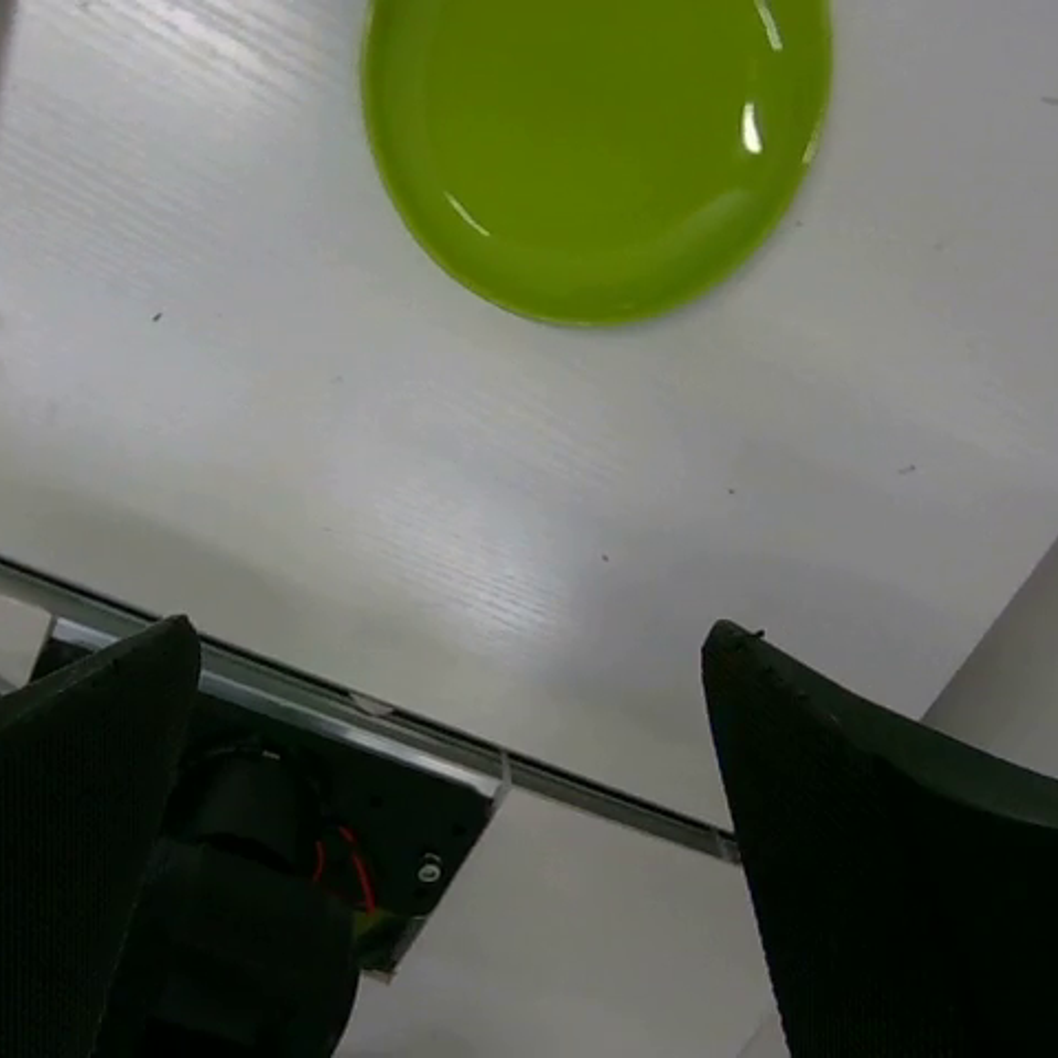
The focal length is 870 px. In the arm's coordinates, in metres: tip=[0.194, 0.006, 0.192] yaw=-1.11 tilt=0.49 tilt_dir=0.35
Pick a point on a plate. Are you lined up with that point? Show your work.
Plate: pixel (587, 155)
Going straight down, the gripper lands at: (442, 389)
Offset right in the picture ≈ 0.050 m
Offset up in the picture ≈ 0.080 m
Picture right, in the arm's axes = (cos(yaw), sin(yaw)) = (cos(-1.11), sin(-1.11)) = (0.445, -0.896)
Picture up, in the arm's axes = (-sin(yaw), cos(yaw)) = (0.896, 0.445)
Move = offset right × picture right + offset up × picture up = 0.050 × (0.445, -0.896) + 0.080 × (0.896, 0.445) = (0.094, -0.009) m
Target = tip + move = (0.194, 0.006) + (0.094, -0.009) = (0.288, -0.003) m
Length of the move = √(0.094² + (-0.009)²) = 0.094 m
Lined up (within 0.02 m)? 0.094 ≥ 0.02, so no
